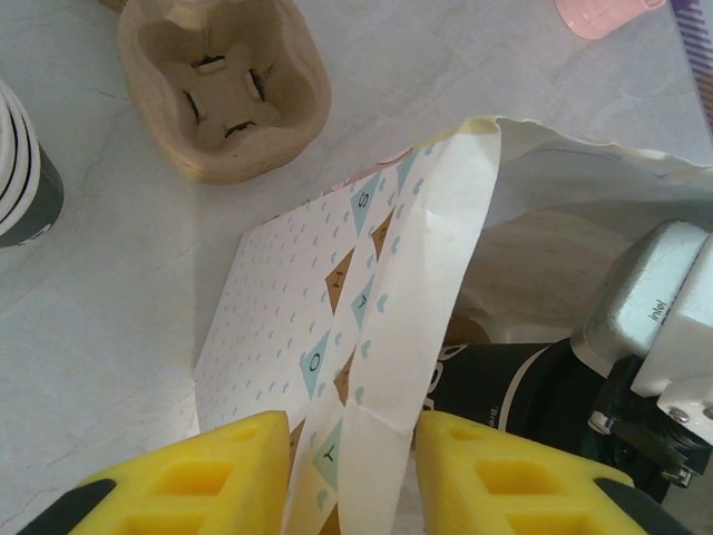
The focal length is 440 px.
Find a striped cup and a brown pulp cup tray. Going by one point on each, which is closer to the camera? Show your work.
Striped cup: pixel (20, 167), depth ≈ 16.9 cm
Brown pulp cup tray: pixel (223, 84), depth ≈ 27.9 cm
Depths: 16.9 < 27.9
Answer: striped cup
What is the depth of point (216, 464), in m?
0.069
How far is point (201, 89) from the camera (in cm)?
27.4
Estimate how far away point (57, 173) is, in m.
0.253
